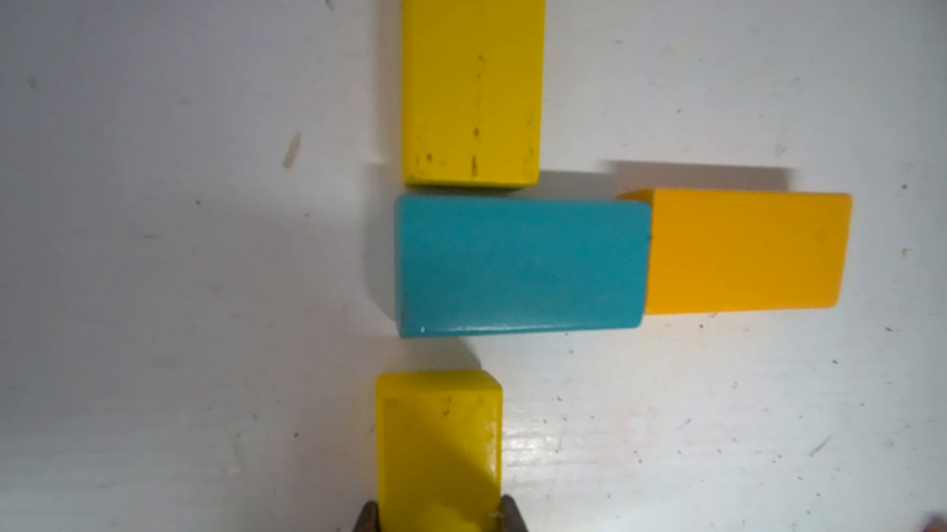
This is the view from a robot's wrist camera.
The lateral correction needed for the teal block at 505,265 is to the right.
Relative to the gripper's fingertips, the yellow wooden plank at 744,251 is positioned seventy-nine millimetres to the right, sixty millimetres up and twenty-five millimetres forward.
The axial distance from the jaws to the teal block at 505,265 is thirteen millimetres.
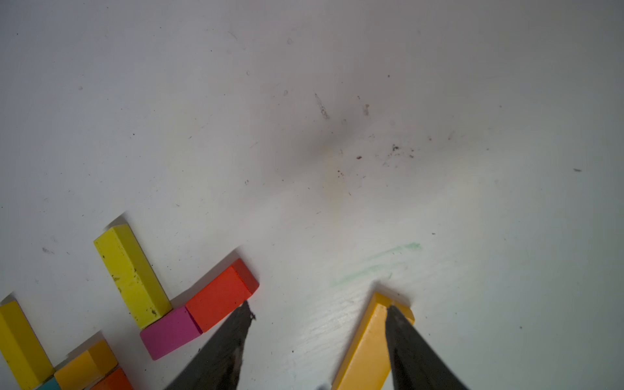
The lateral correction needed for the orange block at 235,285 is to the left.
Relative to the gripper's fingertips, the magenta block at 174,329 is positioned one hundred twenty-one millimetres to the left, ninety-eight millimetres down and fifty-nine millimetres forward.
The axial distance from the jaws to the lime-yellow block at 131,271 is eighty-three millimetres.
